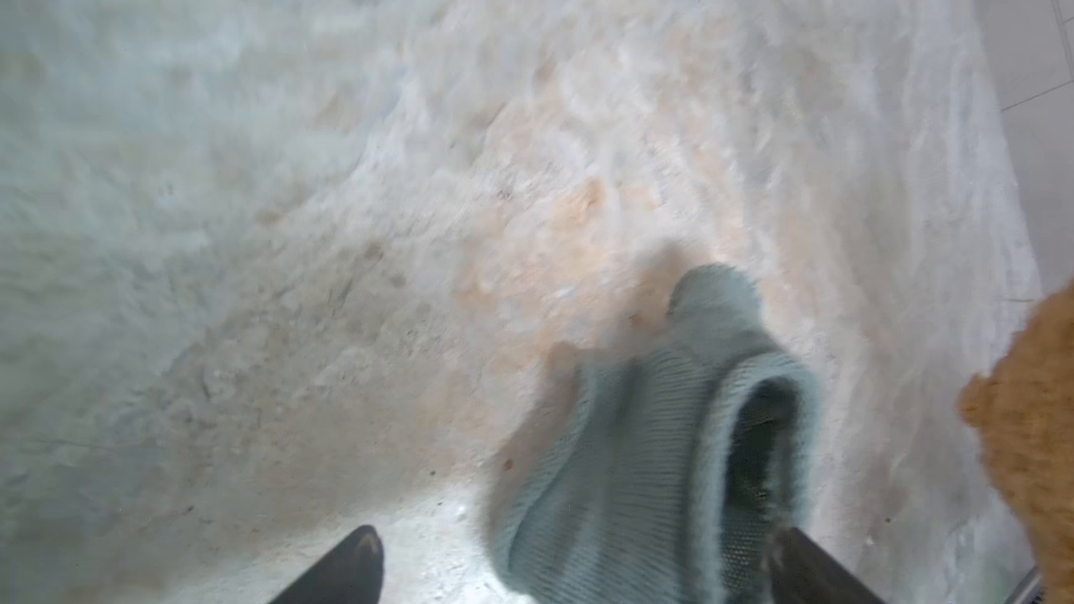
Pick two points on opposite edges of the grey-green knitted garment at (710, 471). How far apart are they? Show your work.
Actual size: about 9.3 cm
Edges: (562, 434), (804, 495)
Size in pixels = sqrt((804 - 562)^2 + (495 - 434)^2) = 250 px
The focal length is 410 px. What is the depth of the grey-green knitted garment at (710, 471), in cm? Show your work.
Depth = focal length * actual size / size in pixels = 410 * 9.3 / 250 = 15.3 cm
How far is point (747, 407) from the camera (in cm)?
16.2
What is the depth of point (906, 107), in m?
0.361
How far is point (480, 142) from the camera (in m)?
0.181
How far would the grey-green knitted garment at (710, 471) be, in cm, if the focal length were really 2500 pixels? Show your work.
Depth = focal length * actual size / size in pixels = 2500 * 9.3 / 250 = 93.0 cm
